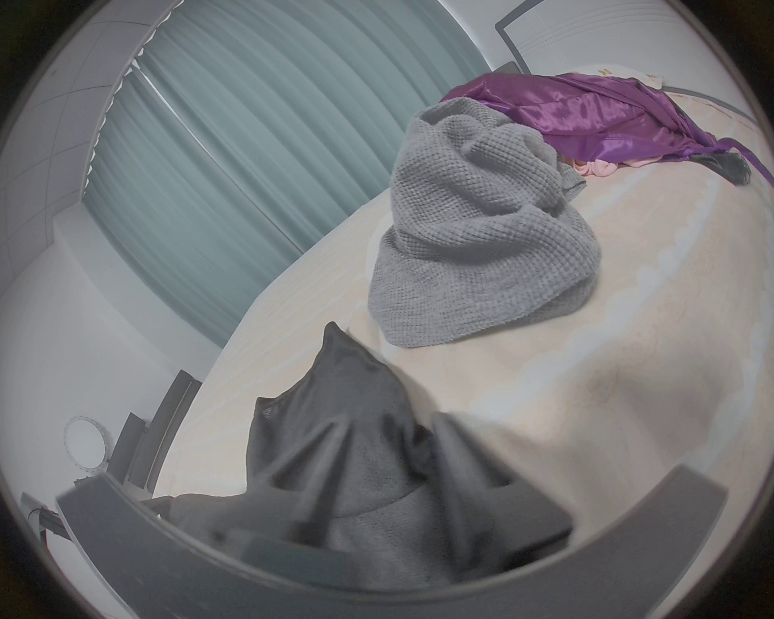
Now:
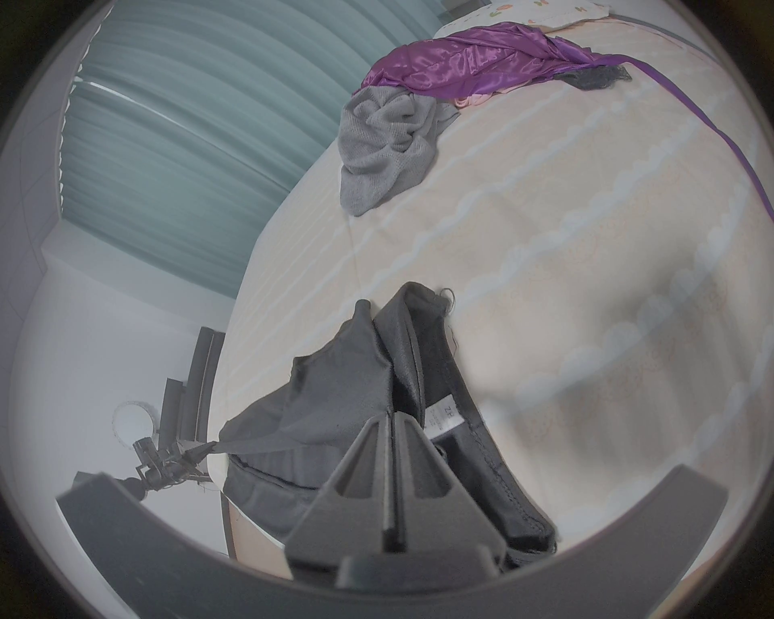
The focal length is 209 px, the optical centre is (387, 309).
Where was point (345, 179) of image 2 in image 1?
[387, 263]
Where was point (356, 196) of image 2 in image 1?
[408, 306]
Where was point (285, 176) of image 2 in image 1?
[302, 238]
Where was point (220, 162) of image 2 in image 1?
[240, 206]
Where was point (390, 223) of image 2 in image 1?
[523, 424]
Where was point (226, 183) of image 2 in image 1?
[241, 229]
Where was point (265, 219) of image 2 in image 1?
[272, 277]
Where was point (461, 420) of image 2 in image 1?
out of view
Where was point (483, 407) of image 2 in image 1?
out of view
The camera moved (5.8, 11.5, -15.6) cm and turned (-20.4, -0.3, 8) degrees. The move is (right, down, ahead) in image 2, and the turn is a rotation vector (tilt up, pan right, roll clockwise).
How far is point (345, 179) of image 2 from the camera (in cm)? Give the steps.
Same point in image 1: (387, 263)
Lens distortion: too large to triangulate
Depth ≈ 29.3 cm
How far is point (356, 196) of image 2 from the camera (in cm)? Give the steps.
Same point in image 1: (408, 306)
Lens distortion: too large to triangulate
Depth ≈ 28.7 cm
